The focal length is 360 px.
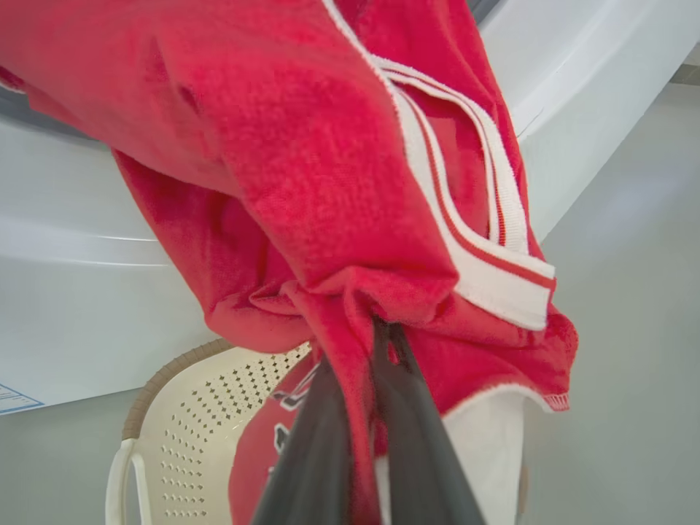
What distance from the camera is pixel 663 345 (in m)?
0.500

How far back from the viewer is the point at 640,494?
1.244 feet

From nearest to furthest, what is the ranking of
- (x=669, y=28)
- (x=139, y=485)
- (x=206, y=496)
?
(x=669, y=28) → (x=139, y=485) → (x=206, y=496)

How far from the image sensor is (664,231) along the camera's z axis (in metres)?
0.654

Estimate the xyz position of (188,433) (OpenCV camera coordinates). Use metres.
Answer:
(-0.143, 0.151, 0.327)

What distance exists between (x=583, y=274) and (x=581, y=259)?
3.1 centimetres

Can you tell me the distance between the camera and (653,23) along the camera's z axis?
0.538ft

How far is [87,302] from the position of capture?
0.772 feet

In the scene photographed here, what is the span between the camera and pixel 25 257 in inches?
7.70

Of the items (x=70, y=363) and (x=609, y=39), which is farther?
(x=70, y=363)

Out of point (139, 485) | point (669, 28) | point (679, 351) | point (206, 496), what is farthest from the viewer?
point (679, 351)

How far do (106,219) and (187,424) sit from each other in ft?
0.668

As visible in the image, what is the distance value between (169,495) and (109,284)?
7.06 inches

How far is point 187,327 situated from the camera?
0.957 ft

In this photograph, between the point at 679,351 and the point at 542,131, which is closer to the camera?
the point at 542,131

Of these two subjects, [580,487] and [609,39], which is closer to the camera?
[609,39]

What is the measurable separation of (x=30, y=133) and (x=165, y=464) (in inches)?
10.14

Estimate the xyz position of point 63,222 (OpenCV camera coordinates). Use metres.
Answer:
(-0.150, -0.021, 0.192)

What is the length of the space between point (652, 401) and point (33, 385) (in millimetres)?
689

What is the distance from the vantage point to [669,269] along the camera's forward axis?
0.593 meters

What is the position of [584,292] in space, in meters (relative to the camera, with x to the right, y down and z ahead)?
(0.372, 0.049, 0.542)

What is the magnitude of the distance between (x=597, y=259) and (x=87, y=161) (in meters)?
0.690

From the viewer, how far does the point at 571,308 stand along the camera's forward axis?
20.53 inches
